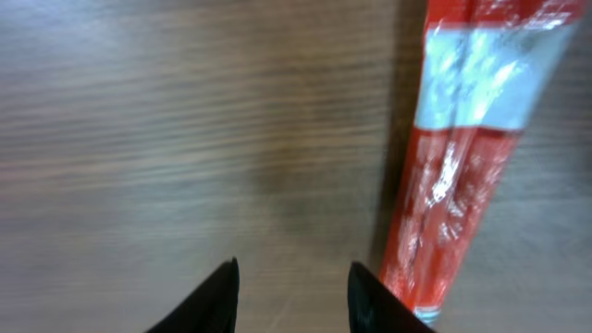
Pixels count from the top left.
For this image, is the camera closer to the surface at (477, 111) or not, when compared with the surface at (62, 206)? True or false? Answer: True.
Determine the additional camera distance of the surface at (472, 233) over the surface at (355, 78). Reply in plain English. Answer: I'd say 31 mm.
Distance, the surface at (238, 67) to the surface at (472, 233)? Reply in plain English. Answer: Around 105 mm.
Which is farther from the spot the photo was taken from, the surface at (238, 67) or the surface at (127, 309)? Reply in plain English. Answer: The surface at (127, 309) is further.
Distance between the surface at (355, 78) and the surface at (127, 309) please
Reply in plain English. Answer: 150 mm
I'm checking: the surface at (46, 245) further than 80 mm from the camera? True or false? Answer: True.
